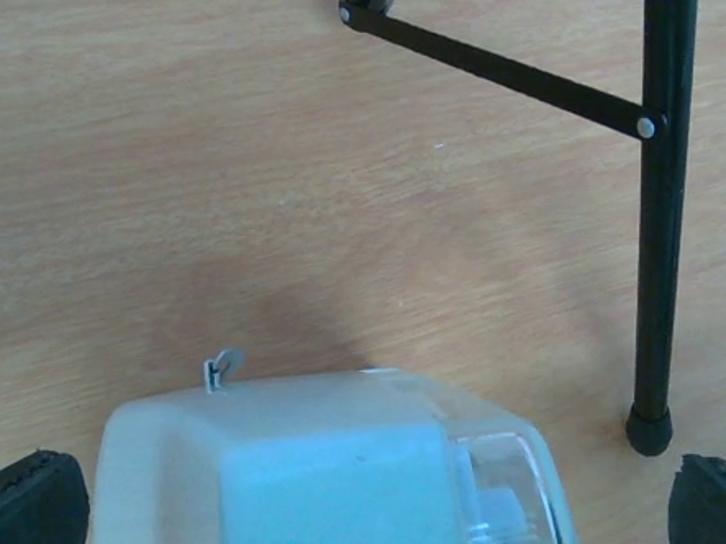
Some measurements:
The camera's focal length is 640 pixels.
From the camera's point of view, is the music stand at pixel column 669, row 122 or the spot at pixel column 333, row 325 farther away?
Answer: The spot at pixel column 333, row 325, I'd say.
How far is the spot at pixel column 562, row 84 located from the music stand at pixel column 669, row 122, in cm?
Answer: Somewhere around 3.6 cm.
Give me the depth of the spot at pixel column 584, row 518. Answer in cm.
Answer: Close to 27.2 cm.
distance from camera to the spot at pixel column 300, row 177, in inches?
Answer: The depth is 11.4 in.
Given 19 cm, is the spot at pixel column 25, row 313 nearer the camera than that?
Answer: No.
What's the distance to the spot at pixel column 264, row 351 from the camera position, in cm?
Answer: I'd estimate 26.4 cm.
